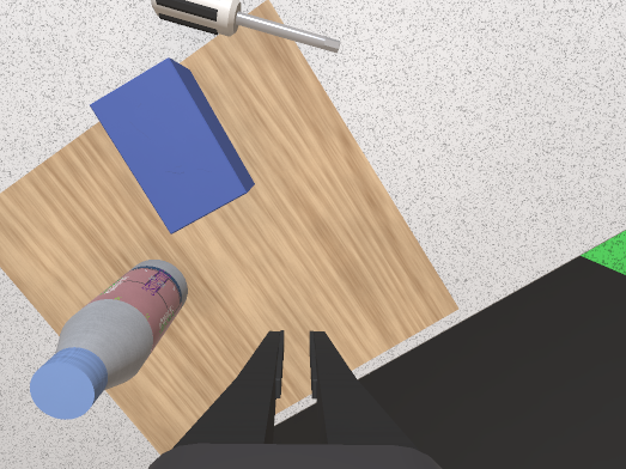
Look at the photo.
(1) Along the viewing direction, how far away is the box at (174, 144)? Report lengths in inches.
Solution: The camera is 8.9 in from the box at (174, 144).
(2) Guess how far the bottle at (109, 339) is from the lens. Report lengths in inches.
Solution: Around 7.8 in.
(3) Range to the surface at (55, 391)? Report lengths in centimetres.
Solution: About 17.9 cm.
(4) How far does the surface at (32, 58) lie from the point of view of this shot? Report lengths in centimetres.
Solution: Depth: 25.2 cm.
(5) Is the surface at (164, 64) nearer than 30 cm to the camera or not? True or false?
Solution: True
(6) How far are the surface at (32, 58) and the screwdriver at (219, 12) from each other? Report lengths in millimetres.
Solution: About 139 mm apart.
